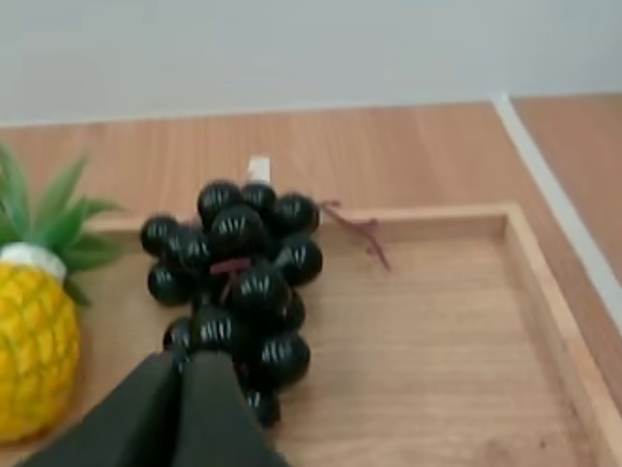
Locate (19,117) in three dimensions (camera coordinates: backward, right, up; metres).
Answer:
(-0.490, -0.203, 0.081)

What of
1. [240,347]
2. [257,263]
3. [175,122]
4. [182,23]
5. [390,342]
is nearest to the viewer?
[240,347]

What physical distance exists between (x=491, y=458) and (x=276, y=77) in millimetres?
294

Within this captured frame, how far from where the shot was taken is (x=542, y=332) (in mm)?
317

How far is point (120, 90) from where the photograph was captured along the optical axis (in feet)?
1.579

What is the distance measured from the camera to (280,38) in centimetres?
46.4

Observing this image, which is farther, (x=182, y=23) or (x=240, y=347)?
(x=182, y=23)

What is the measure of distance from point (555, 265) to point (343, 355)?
0.408ft

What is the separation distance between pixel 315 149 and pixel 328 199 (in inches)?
2.17

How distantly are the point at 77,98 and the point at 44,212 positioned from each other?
192 mm

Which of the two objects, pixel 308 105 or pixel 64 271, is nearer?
pixel 64 271

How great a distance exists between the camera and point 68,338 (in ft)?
0.898

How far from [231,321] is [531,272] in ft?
0.476

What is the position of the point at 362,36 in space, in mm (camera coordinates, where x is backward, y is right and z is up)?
(-466, 33, 128)

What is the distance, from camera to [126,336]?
12.67 inches

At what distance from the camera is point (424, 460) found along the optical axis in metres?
0.272

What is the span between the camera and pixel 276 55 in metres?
0.471

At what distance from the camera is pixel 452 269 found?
13.89 inches

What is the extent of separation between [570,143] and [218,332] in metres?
0.287

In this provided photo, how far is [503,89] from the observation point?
1.629 feet

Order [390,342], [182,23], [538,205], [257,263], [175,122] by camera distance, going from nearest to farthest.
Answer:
[257,263], [390,342], [538,205], [182,23], [175,122]

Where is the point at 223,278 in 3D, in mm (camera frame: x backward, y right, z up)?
(-300, -36, -18)

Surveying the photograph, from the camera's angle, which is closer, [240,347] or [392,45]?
[240,347]
